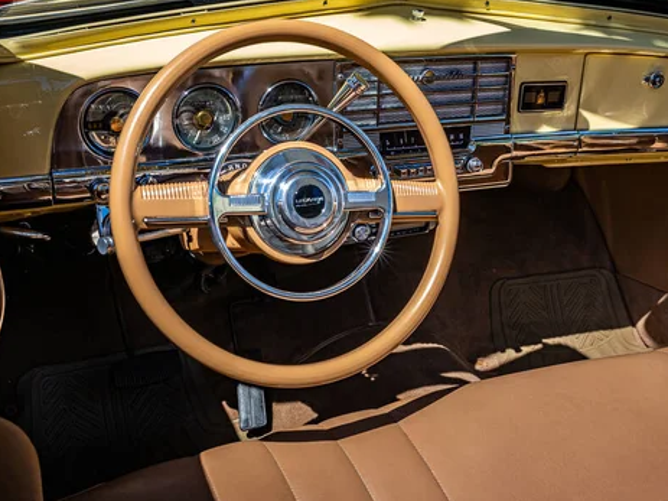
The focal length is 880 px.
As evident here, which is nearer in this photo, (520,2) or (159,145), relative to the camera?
(159,145)

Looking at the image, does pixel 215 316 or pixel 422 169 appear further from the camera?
pixel 215 316

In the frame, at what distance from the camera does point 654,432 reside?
1.61m

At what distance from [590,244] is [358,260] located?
866mm

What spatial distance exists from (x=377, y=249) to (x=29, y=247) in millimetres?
1222

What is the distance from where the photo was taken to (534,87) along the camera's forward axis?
2218mm

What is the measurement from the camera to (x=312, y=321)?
8.90 ft

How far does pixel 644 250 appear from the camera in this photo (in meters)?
2.94

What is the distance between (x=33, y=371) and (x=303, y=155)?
4.07ft

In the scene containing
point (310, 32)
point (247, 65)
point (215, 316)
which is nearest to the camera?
point (310, 32)

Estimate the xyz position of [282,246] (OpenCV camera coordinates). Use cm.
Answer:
(-10, -1, 167)

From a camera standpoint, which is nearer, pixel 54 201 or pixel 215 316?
pixel 54 201

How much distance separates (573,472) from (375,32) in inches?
42.6

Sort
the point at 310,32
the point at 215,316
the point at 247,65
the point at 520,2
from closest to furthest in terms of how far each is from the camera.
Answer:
the point at 310,32, the point at 247,65, the point at 520,2, the point at 215,316

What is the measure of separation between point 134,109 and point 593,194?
2048 millimetres

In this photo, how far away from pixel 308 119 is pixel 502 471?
0.90 meters

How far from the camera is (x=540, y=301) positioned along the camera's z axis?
2.95 metres

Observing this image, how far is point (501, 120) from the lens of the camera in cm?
221

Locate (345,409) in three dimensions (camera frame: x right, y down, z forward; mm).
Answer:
(32, 436, 2407)

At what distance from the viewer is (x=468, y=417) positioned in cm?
163

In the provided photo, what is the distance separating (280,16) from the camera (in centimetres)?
203

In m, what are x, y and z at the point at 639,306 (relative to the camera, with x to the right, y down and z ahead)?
(1.04, 0.19, 2.95)

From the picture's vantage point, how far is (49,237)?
7.16 ft
